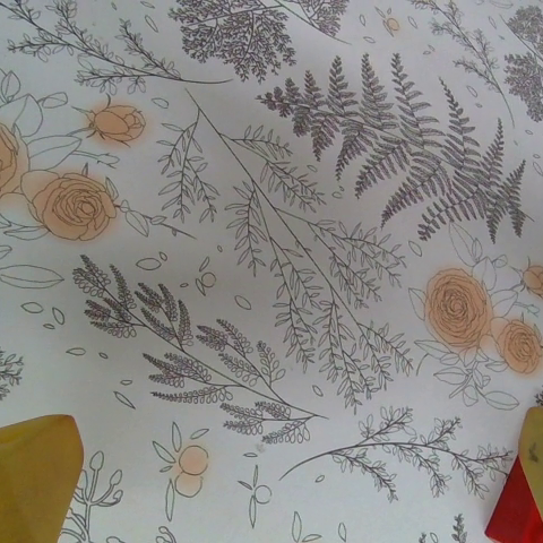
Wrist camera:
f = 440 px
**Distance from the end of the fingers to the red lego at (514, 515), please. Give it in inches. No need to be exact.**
Distance from the claw tips to the red lego at (514, 515) is estimated at 6 in.

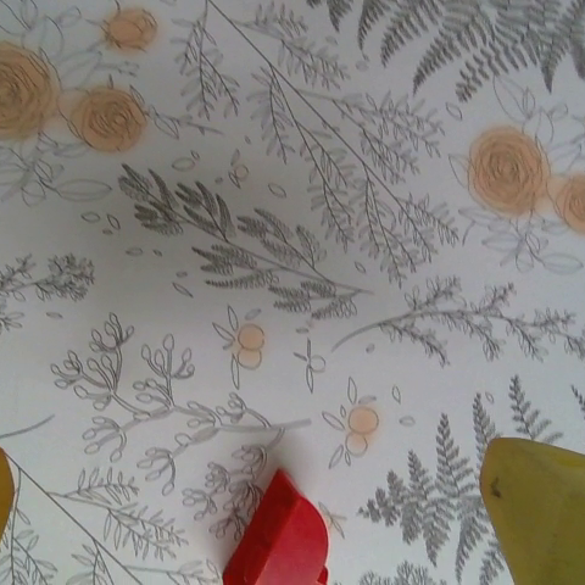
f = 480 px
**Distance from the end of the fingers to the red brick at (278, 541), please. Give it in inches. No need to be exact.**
Distance from the claw tips to the red brick at (278, 541) is estimated at 3 in.

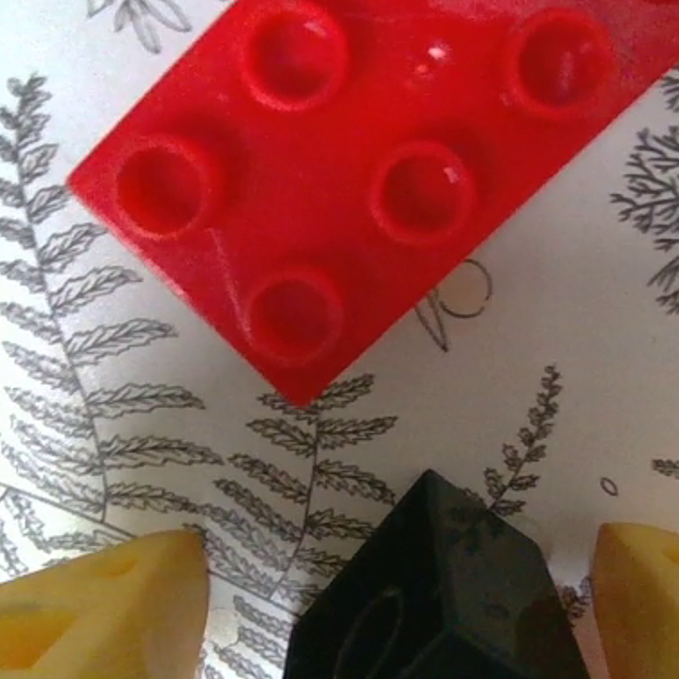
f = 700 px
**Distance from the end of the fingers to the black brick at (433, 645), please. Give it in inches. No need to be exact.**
Distance from the claw tips to the black brick at (433, 645) is estimated at 1 in.

